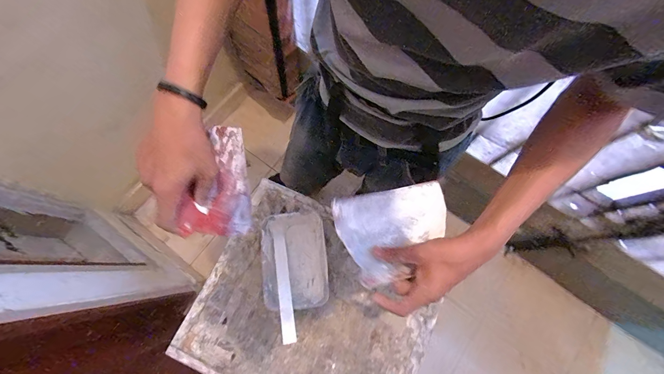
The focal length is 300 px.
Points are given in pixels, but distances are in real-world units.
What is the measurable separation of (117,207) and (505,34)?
1669 mm

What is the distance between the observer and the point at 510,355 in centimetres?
140.2

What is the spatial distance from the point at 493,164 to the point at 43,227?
1500 mm

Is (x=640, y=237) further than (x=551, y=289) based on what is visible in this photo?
No

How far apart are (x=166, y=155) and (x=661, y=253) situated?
3.948 ft

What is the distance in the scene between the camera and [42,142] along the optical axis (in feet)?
3.30

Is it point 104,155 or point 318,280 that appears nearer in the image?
point 318,280

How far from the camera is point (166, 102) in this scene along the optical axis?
339 mm

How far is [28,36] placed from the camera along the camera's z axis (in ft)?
2.64

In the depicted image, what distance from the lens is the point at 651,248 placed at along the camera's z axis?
2.718 feet

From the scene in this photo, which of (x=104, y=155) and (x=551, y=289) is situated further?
(x=551, y=289)

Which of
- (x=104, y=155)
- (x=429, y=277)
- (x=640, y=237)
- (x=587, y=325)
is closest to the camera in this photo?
(x=429, y=277)

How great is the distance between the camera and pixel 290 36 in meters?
1.02

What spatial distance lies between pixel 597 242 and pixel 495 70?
105.9 cm

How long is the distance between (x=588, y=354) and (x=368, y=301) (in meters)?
1.41

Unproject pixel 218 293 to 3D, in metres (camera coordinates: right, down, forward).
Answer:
(-0.228, 0.214, 0.604)

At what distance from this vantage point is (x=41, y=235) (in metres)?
1.01

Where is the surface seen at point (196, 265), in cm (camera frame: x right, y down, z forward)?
(-66.7, 38.6, 148.4)

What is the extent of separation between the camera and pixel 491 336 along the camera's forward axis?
56.25 inches

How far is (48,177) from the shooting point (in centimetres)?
105.5

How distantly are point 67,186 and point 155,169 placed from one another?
109.2 centimetres

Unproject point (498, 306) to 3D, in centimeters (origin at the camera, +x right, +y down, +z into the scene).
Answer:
(81.8, 58.5, 147.9)

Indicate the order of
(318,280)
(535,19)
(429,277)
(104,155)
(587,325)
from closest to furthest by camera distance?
(535,19), (429,277), (318,280), (104,155), (587,325)
